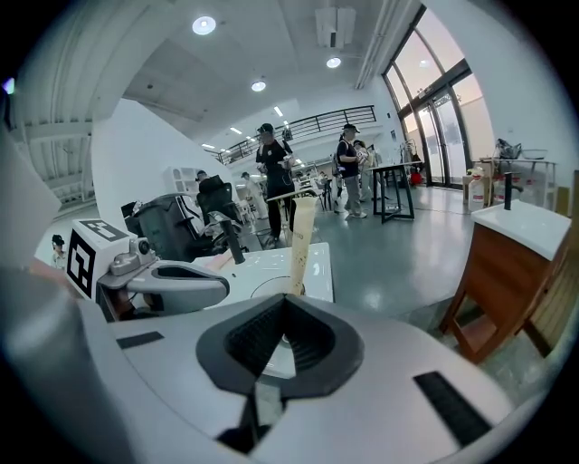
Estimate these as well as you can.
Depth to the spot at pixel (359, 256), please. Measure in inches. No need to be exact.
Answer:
about 47 inches
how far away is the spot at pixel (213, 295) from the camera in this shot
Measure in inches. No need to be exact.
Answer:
about 5 inches
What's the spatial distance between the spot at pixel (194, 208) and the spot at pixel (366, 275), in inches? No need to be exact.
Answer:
about 82 inches
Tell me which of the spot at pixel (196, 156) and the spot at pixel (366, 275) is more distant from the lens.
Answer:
the spot at pixel (196, 156)
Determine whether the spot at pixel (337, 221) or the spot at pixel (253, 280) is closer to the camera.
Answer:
the spot at pixel (253, 280)
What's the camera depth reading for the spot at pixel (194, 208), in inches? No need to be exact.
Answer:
about 64 inches
